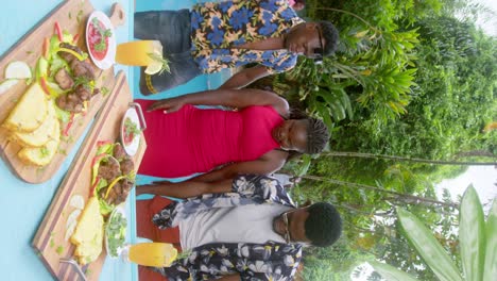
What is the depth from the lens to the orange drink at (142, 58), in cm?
144.4
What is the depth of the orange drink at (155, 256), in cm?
149.3
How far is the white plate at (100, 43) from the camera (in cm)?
133.1
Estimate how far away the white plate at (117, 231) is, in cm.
139.6
